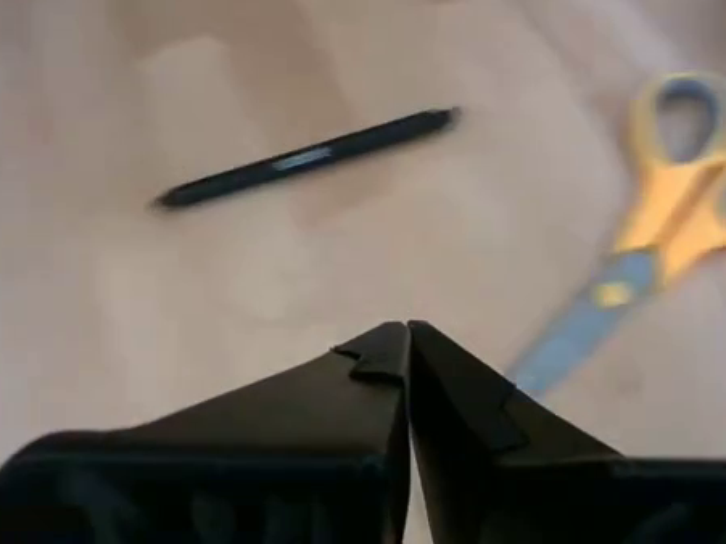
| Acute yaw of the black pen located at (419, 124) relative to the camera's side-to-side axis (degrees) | 15 |
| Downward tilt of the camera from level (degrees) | 72 |
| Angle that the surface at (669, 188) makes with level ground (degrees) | 5 |
